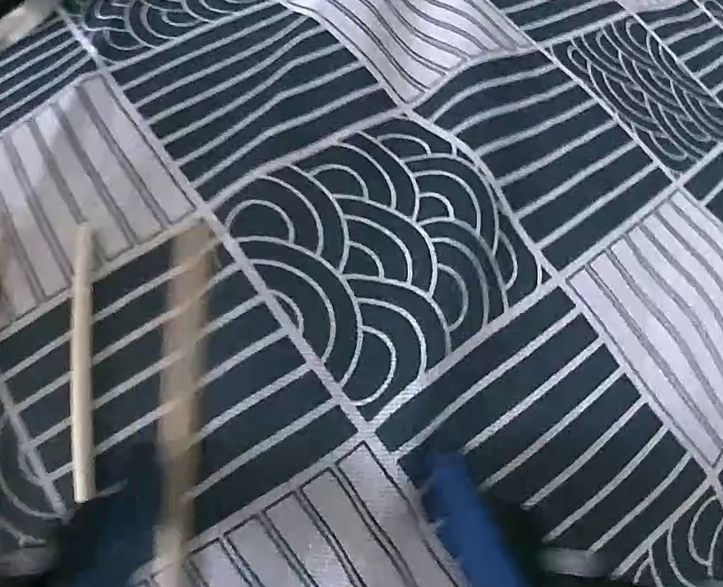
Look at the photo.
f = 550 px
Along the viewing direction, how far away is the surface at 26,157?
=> 151 mm
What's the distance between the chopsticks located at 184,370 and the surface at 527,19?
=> 193 mm
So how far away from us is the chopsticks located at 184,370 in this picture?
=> 129 mm
